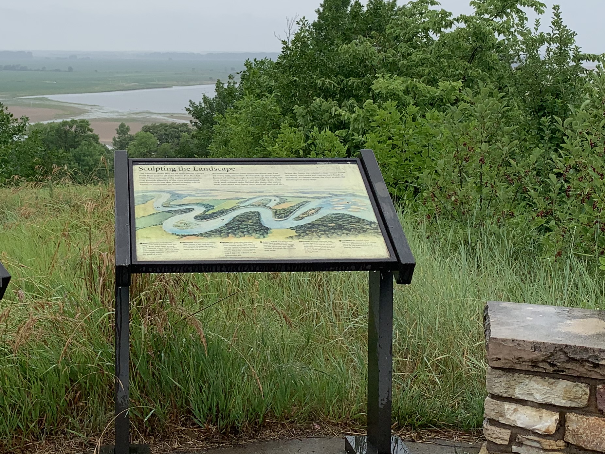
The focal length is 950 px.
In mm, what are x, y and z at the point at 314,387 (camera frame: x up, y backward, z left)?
(-758, -4635, -51)

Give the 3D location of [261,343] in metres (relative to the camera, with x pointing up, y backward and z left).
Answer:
(-0.57, -4.78, 0.21)

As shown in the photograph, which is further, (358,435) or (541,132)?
(541,132)

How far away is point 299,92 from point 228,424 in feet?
46.9

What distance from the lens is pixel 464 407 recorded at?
15.4 ft

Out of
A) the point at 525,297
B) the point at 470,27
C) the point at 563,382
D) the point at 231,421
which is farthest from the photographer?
the point at 470,27

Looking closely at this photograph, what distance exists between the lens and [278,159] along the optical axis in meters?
4.42

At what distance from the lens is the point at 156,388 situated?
4468 mm

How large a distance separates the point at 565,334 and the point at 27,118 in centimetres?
2079

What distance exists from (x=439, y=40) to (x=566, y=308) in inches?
607

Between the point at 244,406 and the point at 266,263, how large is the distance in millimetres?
1013

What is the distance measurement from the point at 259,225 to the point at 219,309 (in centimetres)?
103

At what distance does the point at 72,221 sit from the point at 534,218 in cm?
315

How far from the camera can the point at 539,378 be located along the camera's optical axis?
3784 mm

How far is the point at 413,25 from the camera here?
19662 mm

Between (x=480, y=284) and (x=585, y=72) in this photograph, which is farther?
(x=585, y=72)

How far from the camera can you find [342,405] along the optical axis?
4651 millimetres

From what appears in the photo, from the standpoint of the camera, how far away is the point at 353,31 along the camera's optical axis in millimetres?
19769

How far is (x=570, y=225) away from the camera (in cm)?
619

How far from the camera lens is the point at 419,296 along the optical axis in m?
5.32

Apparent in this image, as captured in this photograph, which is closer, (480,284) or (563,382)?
(563,382)

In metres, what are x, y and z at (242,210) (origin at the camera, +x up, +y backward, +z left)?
(0.07, -4.03, 0.26)

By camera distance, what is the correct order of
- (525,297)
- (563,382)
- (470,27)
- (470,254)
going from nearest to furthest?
(563,382)
(525,297)
(470,254)
(470,27)
